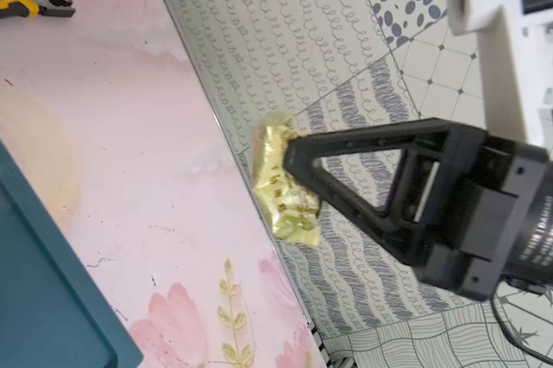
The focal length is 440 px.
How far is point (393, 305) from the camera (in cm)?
70.8
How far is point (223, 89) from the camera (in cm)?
77.1
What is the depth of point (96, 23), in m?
0.57
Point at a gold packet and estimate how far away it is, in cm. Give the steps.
Pixel: (286, 202)
Opposite edges: (261, 121), (302, 243)
Size in pixels = sqrt((302 - 261)^2 + (243 - 121)^2) = 129 px
Actual size: about 6.3 cm
Depth = focal length * actual size / size in pixels = 440 * 6.3 / 129 = 21.5 cm
